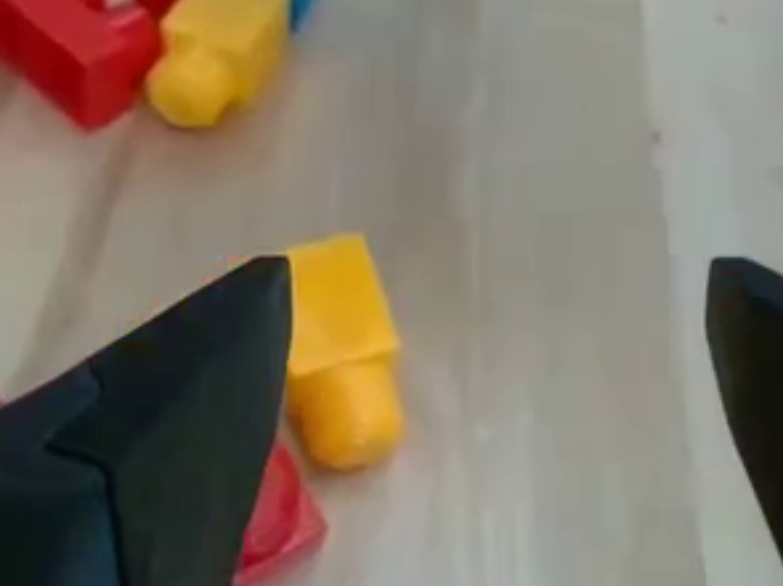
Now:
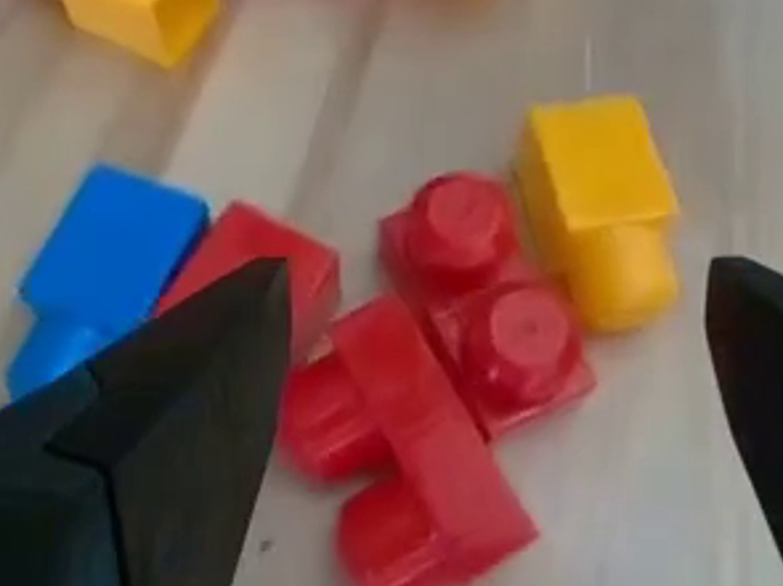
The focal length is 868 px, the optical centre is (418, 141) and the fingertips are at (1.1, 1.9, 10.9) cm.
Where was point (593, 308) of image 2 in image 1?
[324, 449]
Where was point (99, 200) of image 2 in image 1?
out of view
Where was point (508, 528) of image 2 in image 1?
out of view
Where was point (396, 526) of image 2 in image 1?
out of view
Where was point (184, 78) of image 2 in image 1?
out of view
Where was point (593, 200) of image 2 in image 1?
[324, 339]
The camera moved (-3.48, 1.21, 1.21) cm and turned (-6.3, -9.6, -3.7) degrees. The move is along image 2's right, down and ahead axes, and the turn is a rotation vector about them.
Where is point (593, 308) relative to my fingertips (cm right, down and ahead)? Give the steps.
In image 1: (324, 449)
Lens distortion: small
With the camera's turn undone = (324, 449) rotated by (6.3, 9.6, 3.7) degrees = (455, 342)
Shift in x = 455 - 593 = -138 px
Pixels from centre = 455 - 418 = 37 px
Depth = (focal length × move right - pixels from centre × move ahead) / shift = (868 × (-3.48) - 37 × 1.21) / (-138) = (-3020.64 - 44.77) / (-138) = -3065.41 / (-138) = 22.2 cm
Right of the camera = (x - centre x) × depth / focal length = (593 - 418) × 22.2 / 868 = 4.5 cm
Down from the camera = (y - centre y) × depth / focal length = (308 - 141) × 22.2 / 868 = 4.3 cm
Offset = (right, down, depth) - fingertips = (4.5, 4.3, 22.2) - (1.1, 1.9, 10.9) = (3.4, 2.4, 11.3) cm
Between the fingers? no
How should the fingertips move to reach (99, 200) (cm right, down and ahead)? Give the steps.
In image 1: out of view, so can't triangulate
Depth ≈ 21.2 cm
Right of the camera = (x - centre x) × depth / focal length = (99 - 418) × 21.2 / 868 = -7.8 cm
Down from the camera = (y - centre y) × depth / focal length = (200 - 141) × 21.2 / 868 = 1.4 cm
Offset = (right, down, depth) - fingertips = (-7.8, 1.4, 21.2) - (1.1, 1.9, 10.9) = (-8.9, -0.5, 10.3) cm
Between the fingers? no
